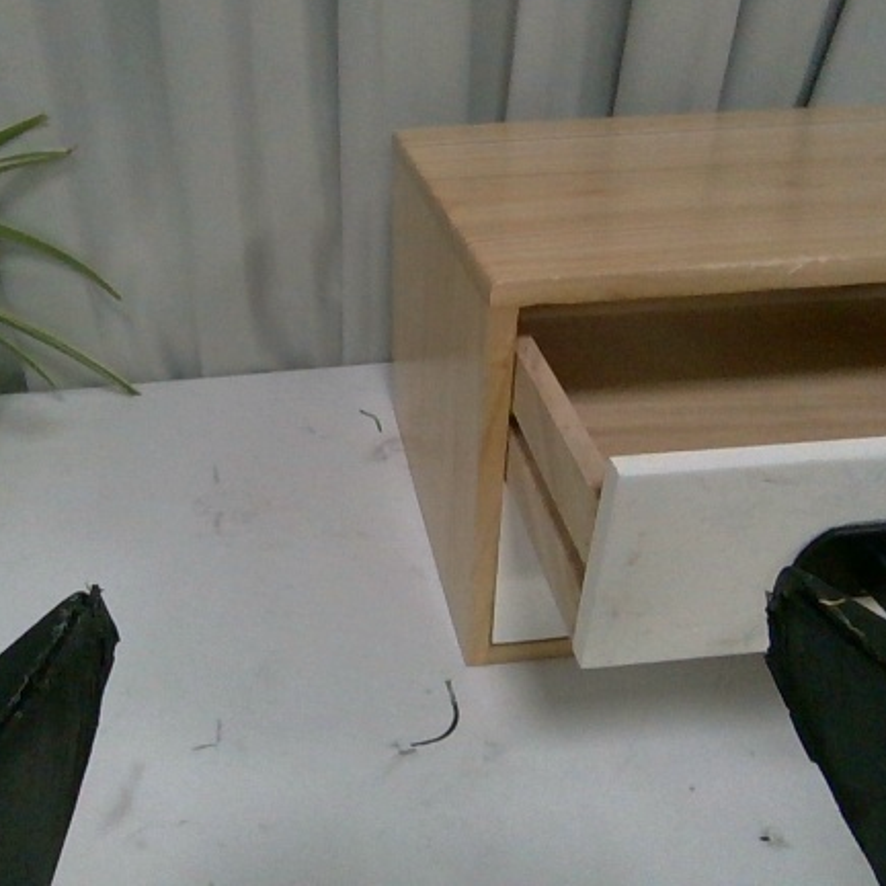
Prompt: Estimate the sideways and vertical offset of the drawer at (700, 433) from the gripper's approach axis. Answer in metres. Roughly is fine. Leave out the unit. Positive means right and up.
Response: (+0.14, -0.11)

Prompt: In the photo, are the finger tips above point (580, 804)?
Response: yes

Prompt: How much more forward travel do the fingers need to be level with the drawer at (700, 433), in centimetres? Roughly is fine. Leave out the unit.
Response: 21

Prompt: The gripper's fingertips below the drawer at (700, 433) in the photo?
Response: yes

